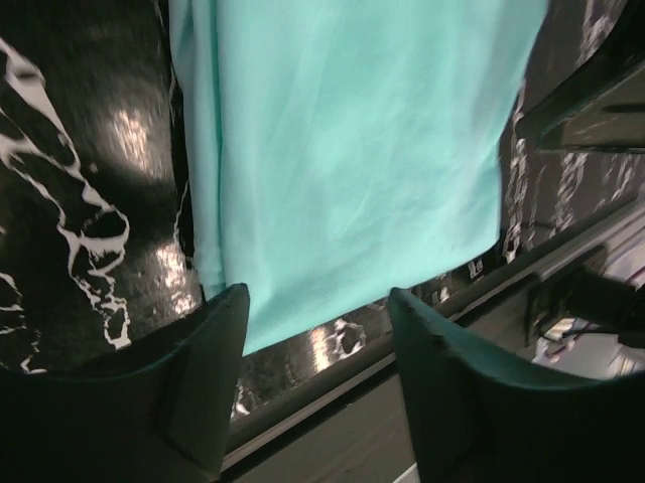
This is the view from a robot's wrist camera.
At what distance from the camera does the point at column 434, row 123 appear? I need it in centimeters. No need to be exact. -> The camera is 24 cm from the point at column 434, row 123.
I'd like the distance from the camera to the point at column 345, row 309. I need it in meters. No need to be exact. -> Estimated at 0.24 m.
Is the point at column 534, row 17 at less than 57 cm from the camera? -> yes
